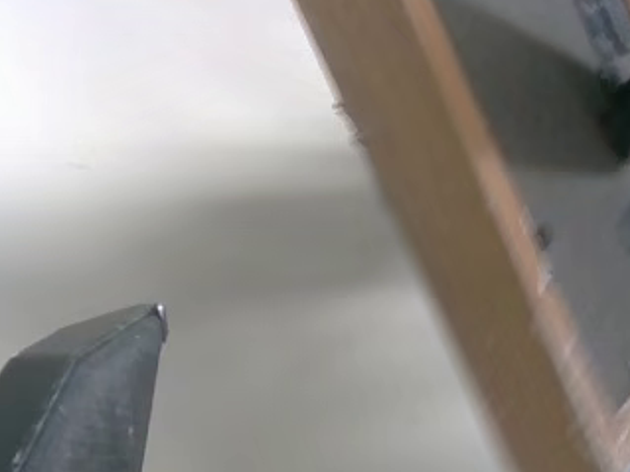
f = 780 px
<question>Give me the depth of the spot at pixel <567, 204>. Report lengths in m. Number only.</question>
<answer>0.156</answer>
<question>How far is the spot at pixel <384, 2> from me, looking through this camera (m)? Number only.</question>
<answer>0.130</answer>
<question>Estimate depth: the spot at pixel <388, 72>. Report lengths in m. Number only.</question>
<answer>0.135</answer>
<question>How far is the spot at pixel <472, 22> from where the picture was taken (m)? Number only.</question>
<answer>0.150</answer>
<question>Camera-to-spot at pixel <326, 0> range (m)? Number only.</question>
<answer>0.136</answer>
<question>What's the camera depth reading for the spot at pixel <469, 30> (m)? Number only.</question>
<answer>0.147</answer>
